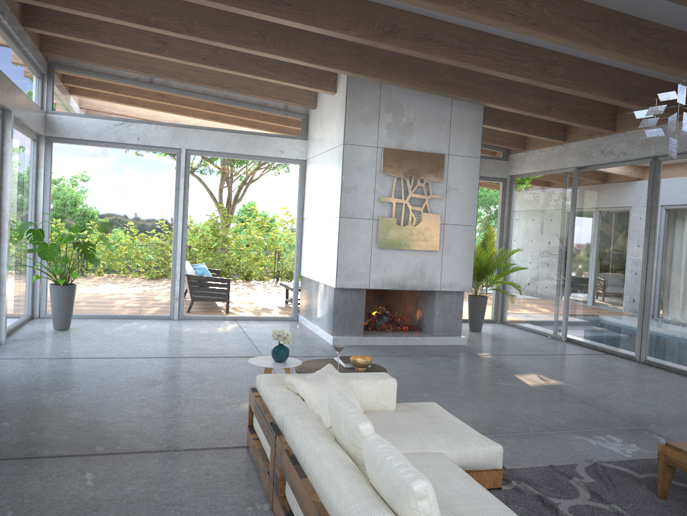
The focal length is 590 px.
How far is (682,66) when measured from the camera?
5.75 meters

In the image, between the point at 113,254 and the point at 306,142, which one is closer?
the point at 113,254

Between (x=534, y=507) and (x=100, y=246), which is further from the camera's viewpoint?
(x=100, y=246)

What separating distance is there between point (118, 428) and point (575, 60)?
6016mm

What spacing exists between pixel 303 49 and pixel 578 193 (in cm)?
497

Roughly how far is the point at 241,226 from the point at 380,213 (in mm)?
2692

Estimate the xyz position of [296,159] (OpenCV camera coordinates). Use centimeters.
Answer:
(-78, -162, 982)

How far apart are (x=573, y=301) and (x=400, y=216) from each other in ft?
10.9

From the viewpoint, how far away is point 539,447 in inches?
173

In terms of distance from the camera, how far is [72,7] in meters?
6.28

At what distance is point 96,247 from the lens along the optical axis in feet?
29.7

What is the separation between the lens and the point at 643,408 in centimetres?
564

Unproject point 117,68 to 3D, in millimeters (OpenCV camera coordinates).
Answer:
(-3236, -2707, 8529)

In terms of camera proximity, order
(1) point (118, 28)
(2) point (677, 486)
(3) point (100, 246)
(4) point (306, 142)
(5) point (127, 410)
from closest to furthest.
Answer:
(2) point (677, 486)
(5) point (127, 410)
(1) point (118, 28)
(3) point (100, 246)
(4) point (306, 142)

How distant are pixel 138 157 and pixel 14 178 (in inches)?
77.7

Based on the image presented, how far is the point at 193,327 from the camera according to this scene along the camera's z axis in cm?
875

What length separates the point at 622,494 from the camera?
3621mm

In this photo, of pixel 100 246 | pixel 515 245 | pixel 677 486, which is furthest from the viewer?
pixel 515 245

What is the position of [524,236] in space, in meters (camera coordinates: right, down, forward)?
(3.21, -0.37, 10.51)

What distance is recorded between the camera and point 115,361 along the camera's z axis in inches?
250

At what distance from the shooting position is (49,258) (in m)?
7.40

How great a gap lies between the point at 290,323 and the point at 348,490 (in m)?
7.44

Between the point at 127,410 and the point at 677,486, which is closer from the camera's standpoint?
the point at 677,486
